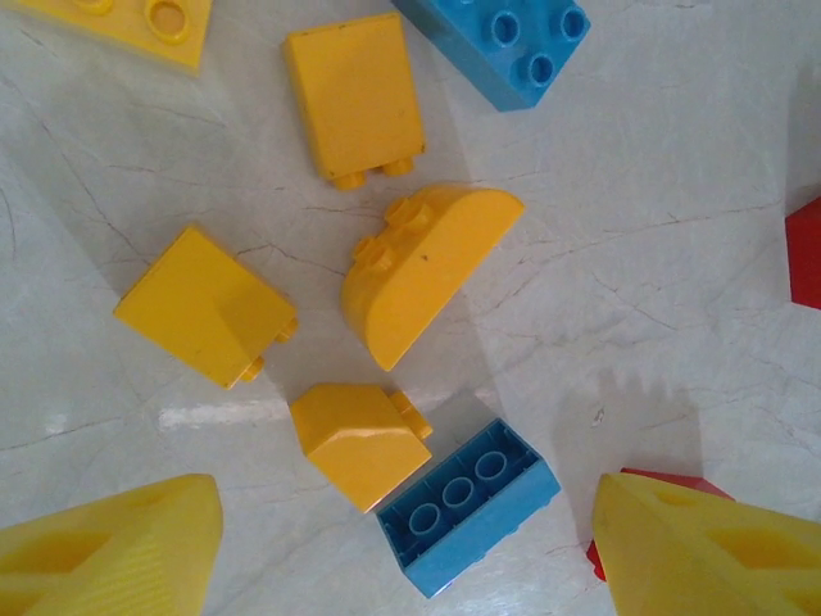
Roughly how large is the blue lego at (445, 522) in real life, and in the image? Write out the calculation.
Real size ≈ 6.3 cm
Edges: (397, 561), (535, 452)
Apparent size = sqrt((535 - 397)^2 + (561 - 452)^2) = 176 px
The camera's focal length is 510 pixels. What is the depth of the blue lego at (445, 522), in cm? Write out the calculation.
Depth = focal length * real size / apparent size = 510 * 6.3 / 176 = 18.3 cm
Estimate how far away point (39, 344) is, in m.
0.142
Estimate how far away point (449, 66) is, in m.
0.159
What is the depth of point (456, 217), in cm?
14.0
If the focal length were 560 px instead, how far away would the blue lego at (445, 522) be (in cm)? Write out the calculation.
Depth = focal length * real size / apparent size = 560 * 6.3 / 176 = 20.0 cm
